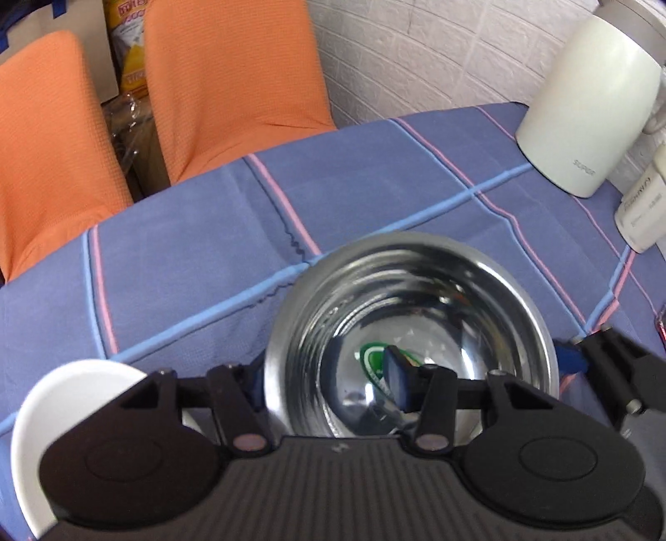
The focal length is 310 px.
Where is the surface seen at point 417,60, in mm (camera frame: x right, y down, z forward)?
(152, -441, 511)

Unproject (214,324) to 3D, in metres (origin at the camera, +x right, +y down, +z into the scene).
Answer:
(-0.074, 0.028, 0.166)

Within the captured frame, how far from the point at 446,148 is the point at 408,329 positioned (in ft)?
0.68

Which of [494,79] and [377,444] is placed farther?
[494,79]

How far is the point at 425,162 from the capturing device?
262 mm

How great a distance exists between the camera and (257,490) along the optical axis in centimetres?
4.6

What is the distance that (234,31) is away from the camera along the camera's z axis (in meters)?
0.44

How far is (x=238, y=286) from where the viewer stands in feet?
0.59

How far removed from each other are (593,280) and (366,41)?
2.297 feet

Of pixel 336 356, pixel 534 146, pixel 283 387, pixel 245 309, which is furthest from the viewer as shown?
pixel 534 146

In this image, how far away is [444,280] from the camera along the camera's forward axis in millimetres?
153

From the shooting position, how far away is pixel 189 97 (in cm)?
47.5

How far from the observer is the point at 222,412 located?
0.07 metres

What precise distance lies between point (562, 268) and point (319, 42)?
0.89 m

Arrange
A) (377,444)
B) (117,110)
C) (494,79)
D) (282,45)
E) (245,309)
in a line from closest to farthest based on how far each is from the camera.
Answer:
1. (377,444)
2. (245,309)
3. (494,79)
4. (282,45)
5. (117,110)

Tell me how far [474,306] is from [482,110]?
1.075 feet

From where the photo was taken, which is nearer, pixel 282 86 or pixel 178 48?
pixel 178 48

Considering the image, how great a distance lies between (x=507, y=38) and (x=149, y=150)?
0.85m

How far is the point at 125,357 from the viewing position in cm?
14.6

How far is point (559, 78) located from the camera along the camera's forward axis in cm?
21.7

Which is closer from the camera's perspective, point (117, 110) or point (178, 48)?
point (178, 48)

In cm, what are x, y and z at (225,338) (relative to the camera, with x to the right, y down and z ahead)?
(-6.6, 3.5, 16.3)

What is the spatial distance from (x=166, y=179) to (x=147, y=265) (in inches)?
28.06
